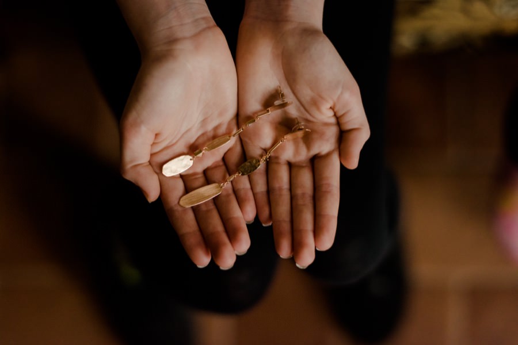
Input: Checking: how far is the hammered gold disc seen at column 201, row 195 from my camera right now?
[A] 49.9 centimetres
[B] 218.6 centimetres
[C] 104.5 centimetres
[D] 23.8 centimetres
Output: [A]
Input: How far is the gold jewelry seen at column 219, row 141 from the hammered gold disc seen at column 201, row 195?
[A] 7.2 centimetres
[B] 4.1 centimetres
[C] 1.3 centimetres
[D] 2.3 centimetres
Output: [B]
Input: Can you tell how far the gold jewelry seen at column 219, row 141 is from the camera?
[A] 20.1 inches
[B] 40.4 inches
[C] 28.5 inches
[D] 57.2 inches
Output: [A]
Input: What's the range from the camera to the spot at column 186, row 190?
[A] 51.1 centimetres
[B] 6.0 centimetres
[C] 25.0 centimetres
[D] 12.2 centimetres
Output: [A]
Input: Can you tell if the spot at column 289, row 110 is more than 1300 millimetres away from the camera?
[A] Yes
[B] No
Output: [B]
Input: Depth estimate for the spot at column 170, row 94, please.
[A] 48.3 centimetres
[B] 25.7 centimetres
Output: [A]
